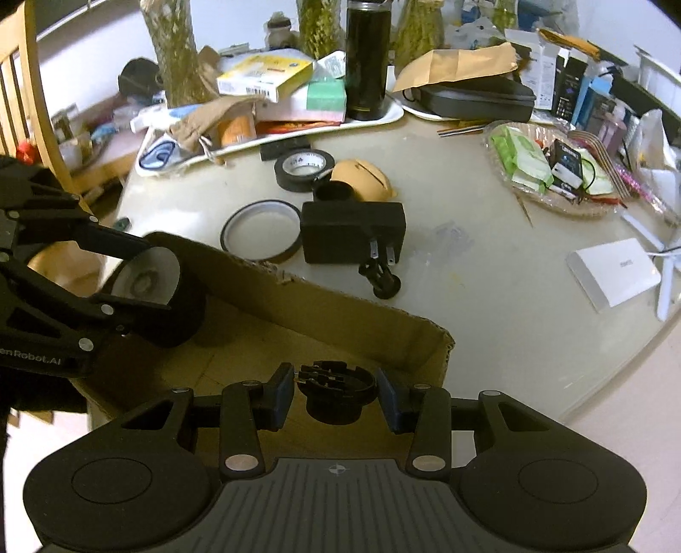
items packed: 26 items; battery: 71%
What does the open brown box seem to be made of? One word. Cardboard
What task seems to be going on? Small items from the table seem to be being sorted into or out of an open box.
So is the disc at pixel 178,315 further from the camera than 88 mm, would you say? yes
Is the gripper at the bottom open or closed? It is partly open, with a small black round part between its fingers.
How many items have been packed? 26 items have been packed.
